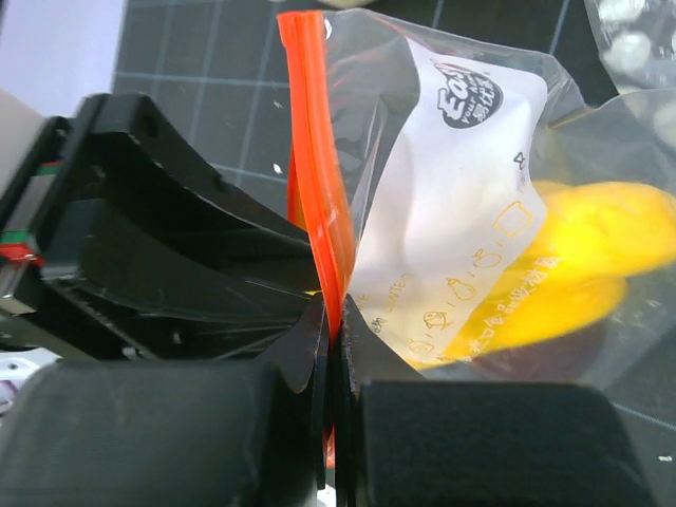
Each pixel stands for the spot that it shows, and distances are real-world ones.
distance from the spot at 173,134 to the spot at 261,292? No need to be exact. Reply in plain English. About 6 centimetres apart.
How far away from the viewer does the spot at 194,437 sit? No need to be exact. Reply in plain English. 3 centimetres from the camera.
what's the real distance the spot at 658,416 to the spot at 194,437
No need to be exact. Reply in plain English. About 37 centimetres.
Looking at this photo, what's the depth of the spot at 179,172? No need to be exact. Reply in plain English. Close to 14 centimetres.
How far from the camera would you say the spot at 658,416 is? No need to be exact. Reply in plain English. Roughly 29 centimetres from the viewpoint.
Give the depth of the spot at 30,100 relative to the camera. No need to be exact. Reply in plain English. Roughly 62 centimetres.
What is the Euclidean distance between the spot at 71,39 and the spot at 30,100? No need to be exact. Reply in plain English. I'd say 12 centimetres.
